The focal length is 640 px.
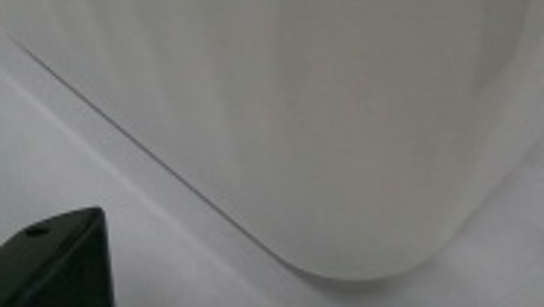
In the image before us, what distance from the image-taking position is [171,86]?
0.104 m

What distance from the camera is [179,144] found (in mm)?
119

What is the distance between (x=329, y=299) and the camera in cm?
12.0

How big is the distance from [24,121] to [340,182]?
0.287 feet

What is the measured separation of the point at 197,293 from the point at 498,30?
3.05 inches

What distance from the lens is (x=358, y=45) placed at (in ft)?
0.227

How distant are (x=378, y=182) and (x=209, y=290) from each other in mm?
47

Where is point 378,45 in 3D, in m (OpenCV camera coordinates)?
(0.012, -0.012, 0.068)

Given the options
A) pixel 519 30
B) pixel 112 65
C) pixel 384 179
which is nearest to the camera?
pixel 519 30

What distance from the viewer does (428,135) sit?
0.080m

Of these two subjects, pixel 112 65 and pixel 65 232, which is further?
pixel 112 65

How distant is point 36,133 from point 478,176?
97 millimetres

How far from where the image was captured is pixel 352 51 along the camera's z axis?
0.230ft

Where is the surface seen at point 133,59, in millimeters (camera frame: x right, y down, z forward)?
(-23, -15, 109)

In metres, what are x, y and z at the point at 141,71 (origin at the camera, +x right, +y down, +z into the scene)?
(-0.022, -0.014, 0.110)

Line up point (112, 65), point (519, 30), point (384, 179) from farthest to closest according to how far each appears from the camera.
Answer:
point (112, 65) > point (384, 179) > point (519, 30)

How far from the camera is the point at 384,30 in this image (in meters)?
0.066

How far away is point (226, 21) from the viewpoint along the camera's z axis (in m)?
0.079

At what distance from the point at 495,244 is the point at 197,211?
62mm

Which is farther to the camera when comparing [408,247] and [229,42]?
[408,247]

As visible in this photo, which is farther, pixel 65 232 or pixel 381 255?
pixel 381 255

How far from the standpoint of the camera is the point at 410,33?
2.59 inches
